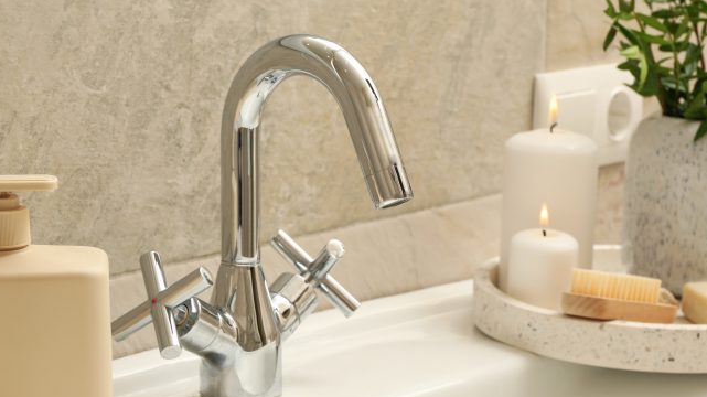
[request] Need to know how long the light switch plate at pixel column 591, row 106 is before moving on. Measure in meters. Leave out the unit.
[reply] 0.09
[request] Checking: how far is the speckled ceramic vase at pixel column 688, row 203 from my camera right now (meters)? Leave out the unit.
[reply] 1.48
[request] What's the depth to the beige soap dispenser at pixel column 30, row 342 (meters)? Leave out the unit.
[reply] 1.18
